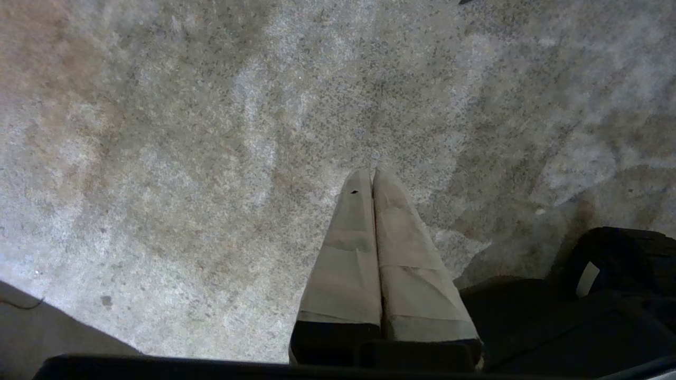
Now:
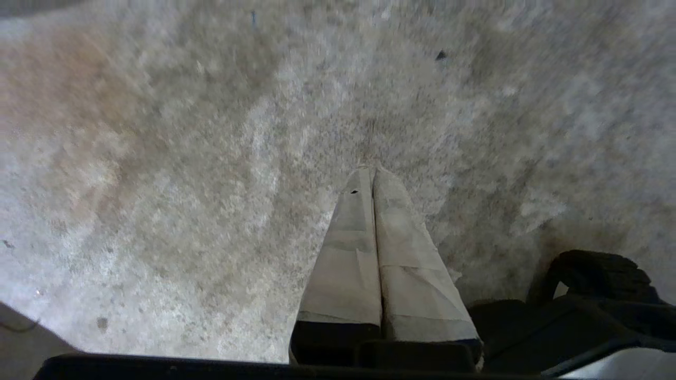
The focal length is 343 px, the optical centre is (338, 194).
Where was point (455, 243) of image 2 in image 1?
[473, 219]
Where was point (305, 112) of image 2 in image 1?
[302, 75]
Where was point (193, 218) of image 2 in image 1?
[186, 196]
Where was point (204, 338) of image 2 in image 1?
[209, 314]
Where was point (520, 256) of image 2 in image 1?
[545, 231]
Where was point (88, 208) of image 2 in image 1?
[73, 187]
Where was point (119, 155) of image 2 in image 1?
[97, 129]
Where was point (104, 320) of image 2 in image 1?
[108, 297]
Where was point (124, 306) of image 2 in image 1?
[126, 284]
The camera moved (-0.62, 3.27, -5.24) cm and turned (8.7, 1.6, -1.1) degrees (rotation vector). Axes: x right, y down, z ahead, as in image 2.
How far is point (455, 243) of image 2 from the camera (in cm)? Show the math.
In image 1: (473, 219)
Lens distortion: small
Corrected for the turn = (473, 219) rotated by (-8.7, -1.6, 1.1) degrees = (464, 274)
Disparity in y = 274 − 243 = 31 px
Pixels from centre = 274 − 194 = 80 px
Depth = (focal length × move down − pixels from centre × move ahead) ÷ disparity = (343 × 3.27 − 80 × (-5.24)) ÷ 31 = (1121.61 − (-419.2)) ÷ 31 = 1540.81 ÷ 31 = 49.7 cm
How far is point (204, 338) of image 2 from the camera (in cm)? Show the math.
In image 1: (209, 314)
Lens distortion: small
Corrected for the turn = (209, 314) rotated by (-8.7, -1.6, 1.1) degrees = (186, 375)
Disparity in y = 375 − 338 = 37 px
Pixels from centre = 375 − 194 = 181 px
Depth = (focal length × move down − pixels from centre × move ahead) ÷ disparity = (343 × 3.27 − 181 × (-5.24)) ÷ 37 = (1121.61 − (-948.44)) ÷ 37 = 2070.05 ÷ 37 = 55.9 cm
